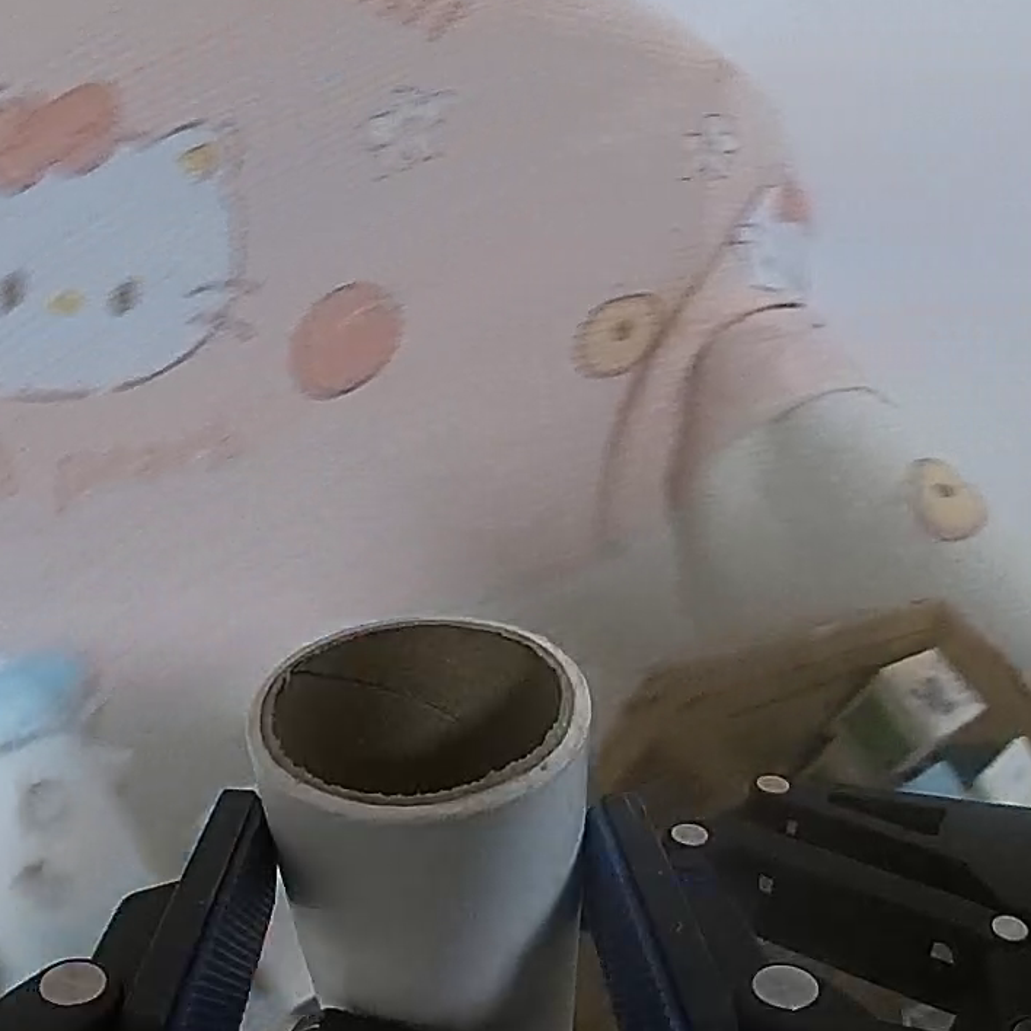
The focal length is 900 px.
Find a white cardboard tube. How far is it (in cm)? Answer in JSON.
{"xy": [424, 856], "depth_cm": 10.5}
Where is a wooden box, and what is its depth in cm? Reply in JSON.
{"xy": [881, 695], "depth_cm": 42.0}
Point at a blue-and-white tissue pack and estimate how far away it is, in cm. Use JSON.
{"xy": [10, 782], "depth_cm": 31.3}
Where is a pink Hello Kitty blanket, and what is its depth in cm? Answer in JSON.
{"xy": [66, 273], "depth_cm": 37.3}
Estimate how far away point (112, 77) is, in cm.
34.0
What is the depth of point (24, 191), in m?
0.341
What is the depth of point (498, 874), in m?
0.108
